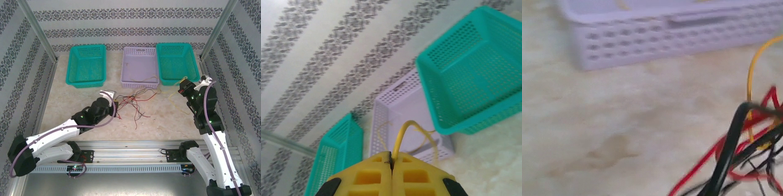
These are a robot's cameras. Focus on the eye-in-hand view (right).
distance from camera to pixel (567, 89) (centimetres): 33.0
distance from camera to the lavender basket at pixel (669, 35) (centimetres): 33.0
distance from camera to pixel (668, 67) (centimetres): 36.3
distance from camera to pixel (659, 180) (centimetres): 28.7
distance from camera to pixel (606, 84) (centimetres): 33.9
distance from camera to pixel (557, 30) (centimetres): 37.3
